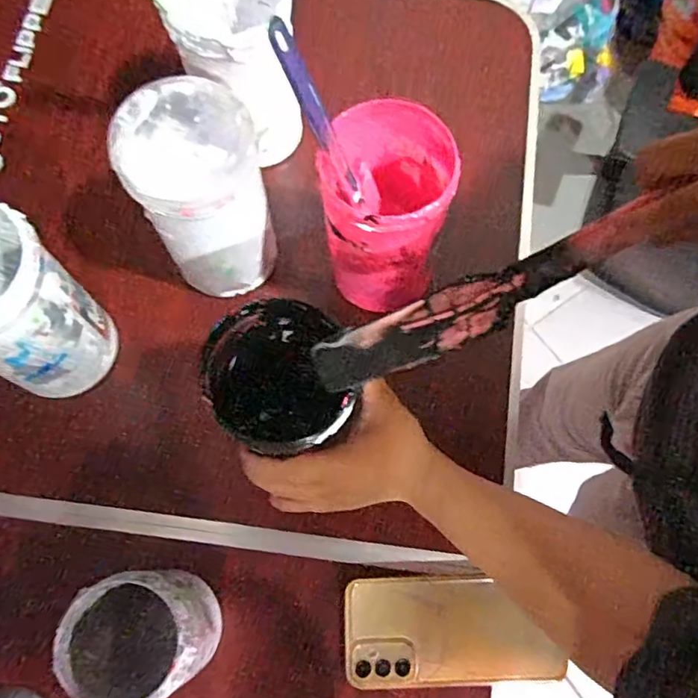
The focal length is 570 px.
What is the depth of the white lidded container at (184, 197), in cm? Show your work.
Opposite edges: (138, 89), (265, 281)
True size across the line of sight: about 18.3 cm
Size in pixels = sqrt((265 - 138)^2 + (281 - 89)^2) = 230 px
Depth = focal length * true size / size in pixels = 570 * 18.3 / 230 = 45.4 cm
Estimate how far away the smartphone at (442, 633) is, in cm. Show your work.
Opposite edges: (344, 667), (566, 660)
True size across the line of sight: about 16.9 cm
Size in pixels = sqrt((566 - 344)^2 + (667 - 660)^2) = 222 px
Depth = focal length * true size / size in pixels = 570 * 16.9 / 222 = 43.4 cm
